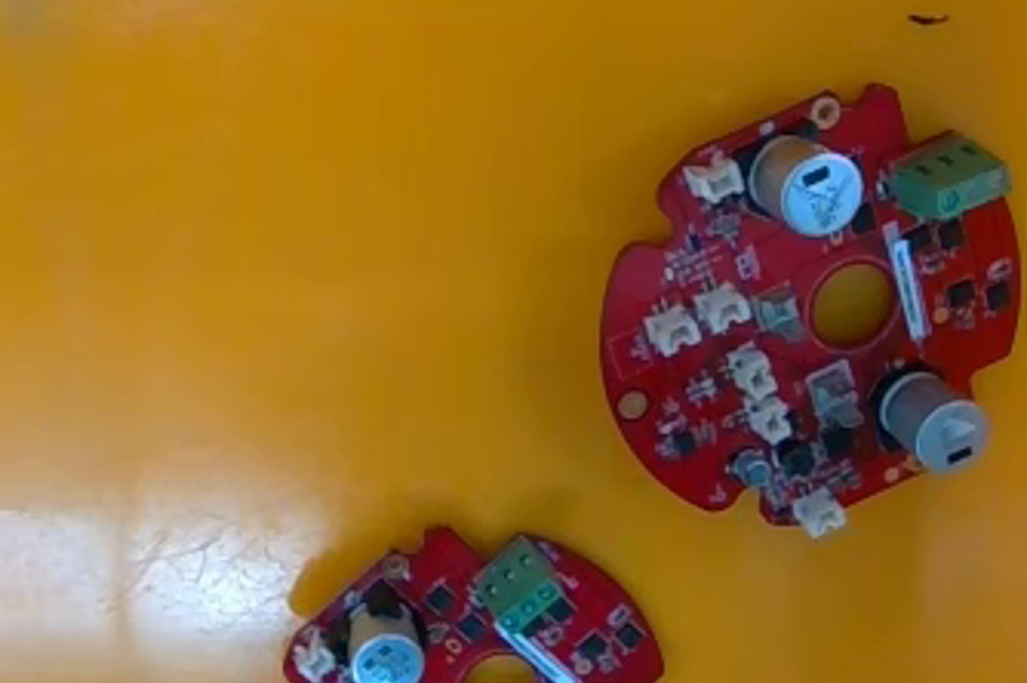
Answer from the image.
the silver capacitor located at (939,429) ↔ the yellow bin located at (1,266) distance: 19 centimetres.
